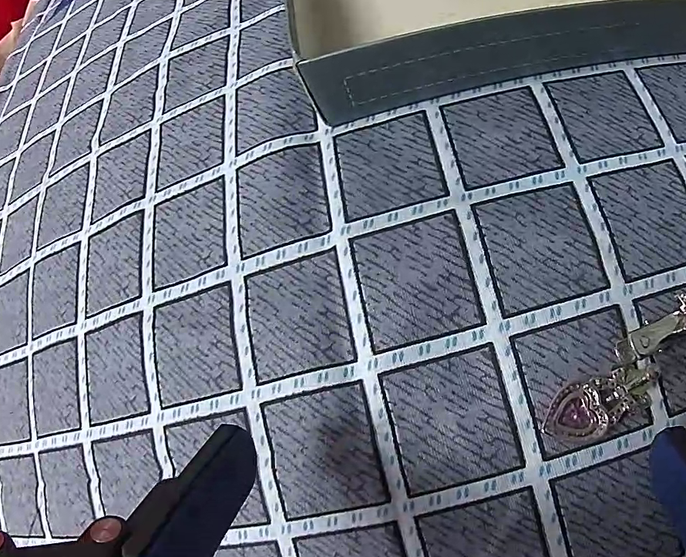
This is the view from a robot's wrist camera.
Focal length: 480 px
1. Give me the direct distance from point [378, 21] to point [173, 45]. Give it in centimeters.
11.1 centimeters
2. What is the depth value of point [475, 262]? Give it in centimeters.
13.6 centimeters
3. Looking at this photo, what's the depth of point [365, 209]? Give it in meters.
0.151 meters
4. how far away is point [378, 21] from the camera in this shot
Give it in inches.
6.9 inches
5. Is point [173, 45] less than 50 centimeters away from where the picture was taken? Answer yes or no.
yes
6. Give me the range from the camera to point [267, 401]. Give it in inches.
5.6 inches
